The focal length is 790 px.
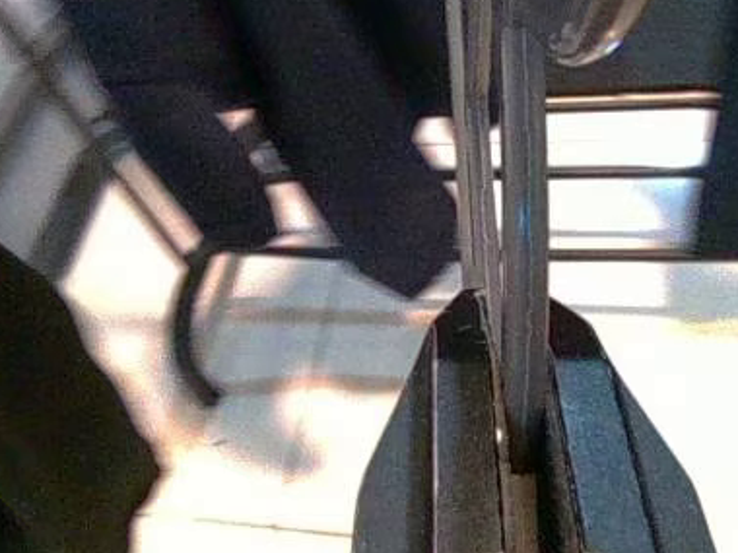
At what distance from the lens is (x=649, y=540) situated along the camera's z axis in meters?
0.067

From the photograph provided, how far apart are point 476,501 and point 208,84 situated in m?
0.462

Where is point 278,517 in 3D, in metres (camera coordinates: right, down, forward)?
(-0.099, 0.268, 0.914)

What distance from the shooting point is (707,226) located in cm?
71.3

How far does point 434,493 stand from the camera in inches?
2.78

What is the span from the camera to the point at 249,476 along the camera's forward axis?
0.952 meters

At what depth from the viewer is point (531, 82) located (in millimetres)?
71

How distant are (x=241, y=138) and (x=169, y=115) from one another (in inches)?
2.20

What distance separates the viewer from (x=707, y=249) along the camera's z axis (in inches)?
29.13

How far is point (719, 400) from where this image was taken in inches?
33.29

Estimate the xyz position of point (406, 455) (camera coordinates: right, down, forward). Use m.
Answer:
(0.004, 0.017, 0.075)

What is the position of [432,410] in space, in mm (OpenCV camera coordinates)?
(6, 13, 78)

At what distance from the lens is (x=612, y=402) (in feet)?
0.253

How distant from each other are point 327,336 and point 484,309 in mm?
948

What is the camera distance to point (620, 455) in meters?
0.073

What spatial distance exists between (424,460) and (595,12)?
0.042m
